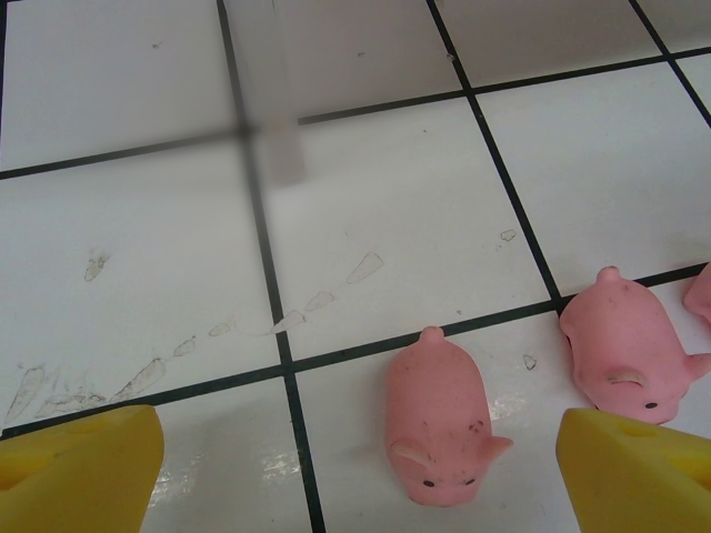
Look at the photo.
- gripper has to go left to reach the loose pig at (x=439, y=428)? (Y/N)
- N.
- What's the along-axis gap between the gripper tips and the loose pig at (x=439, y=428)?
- 1.9 centimeters in the pointing direction.
